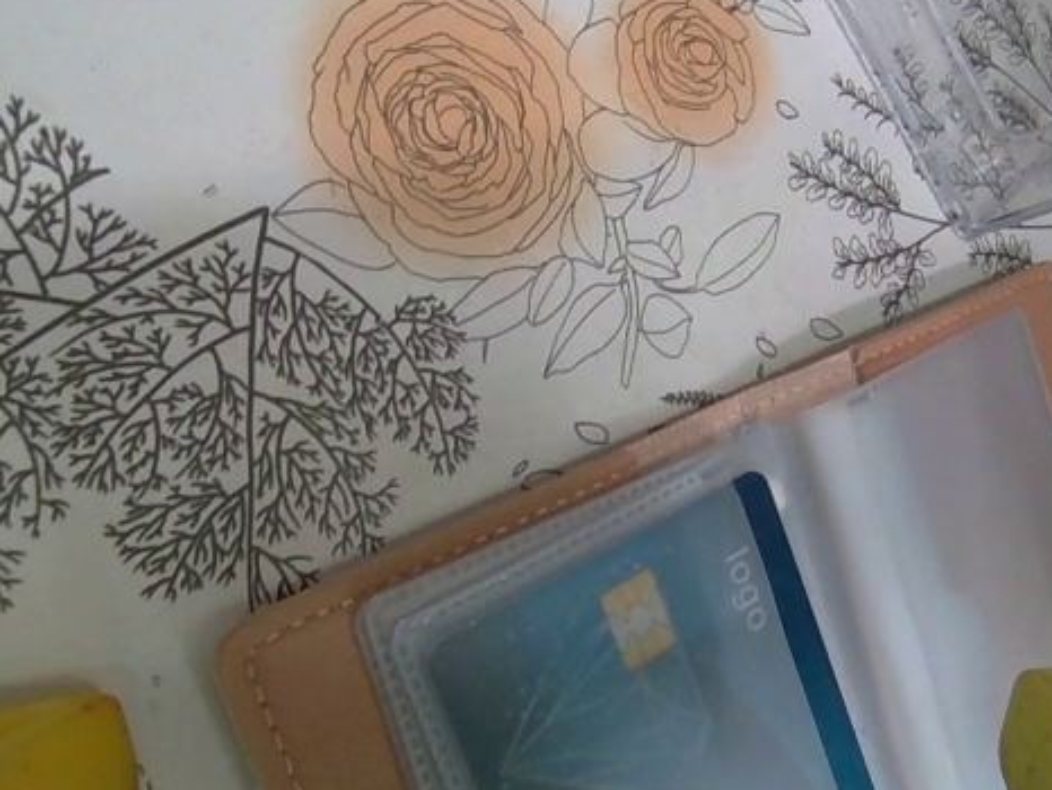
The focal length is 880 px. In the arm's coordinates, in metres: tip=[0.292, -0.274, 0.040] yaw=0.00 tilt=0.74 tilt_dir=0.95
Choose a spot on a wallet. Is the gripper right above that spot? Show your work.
Wallet: at (682, 691)
Going straight down, the gripper lands at: (516, 702)
Gap right in the image ~ 0.024 m
Gap up in the image ~ -0.001 m
Image right, in the arm's axes = (cos(yaw), sin(yaw)) = (cos(0.00), sin(0.00)) = (1.000, 0.000)
Image up, in the arm's axes = (-sin(yaw), cos(yaw)) = (0.000, 1.000)
Move = gap right * image right + gap up * image up = 0.024 * (1.000, 0.000) + (-0.001) * (0.000, 1.000) = (0.024, -0.001) m
New position = tip + move = (0.292, -0.274) + (0.024, -0.001) = (0.316, -0.275) m
Length of the move = sqrt(0.024**2 + (-0.001)**2) = 0.024 m
Lined up (within 0.02 m)? 0.024 >= 0.02, so no
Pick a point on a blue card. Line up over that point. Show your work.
Blue card: at (653, 732)
Going straight down, the gripper lands at: (516, 702)
Gap right in the image ~ 0.019 m
Gap up in the image ~ -0.006 m
Image right, in the arm's axes = (cos(yaw), sin(yaw)) = (cos(0.00), sin(0.00)) = (1.000, 0.000)
Image up, in the arm's axes = (-sin(yaw), cos(yaw)) = (0.000, 1.000)
Move = gap right * image right + gap up * image up = 0.019 * (1.000, 0.000) + (-0.006) * (0.000, 1.000) = (0.019, -0.006) m
New position = tip + move = (0.292, -0.274) + (0.019, -0.006) = (0.311, -0.280) m
Length of the move = sqrt(0.019**2 + (-0.006)**2) = 0.01992 m
Already lined up (within 0.02 m)? 0.01992 < 0.02, so yes
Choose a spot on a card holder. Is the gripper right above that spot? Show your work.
Card holder: at (843, 420)
Going straight down, the gripper lands at: (516, 702)
Gap right in the image ~ 0.056 m
Gap up in the image ~ 0.036 m
Image right, in the arm's axes = (cos(yaw), sin(yaw)) = (cos(0.00), sin(0.00)) = (1.000, 0.000)
Image up, in the arm's axes = (-sin(yaw), cos(yaw)) = (0.000, 1.000)
Move = gap right * image right + gap up * image up = 0.056 * (1.000, 0.000) + 0.036 * (0.000, 1.000) = (0.056, 0.036) m
New position = tip + move = (0.292, -0.274) + (0.056, 0.036) = (0.348, -0.238) m
Length of the move = sqrt(0.056**2 + 0.036**2) = 0.067 m
Lined up (within 0.02 m)? 0.067 >= 0.02, so no
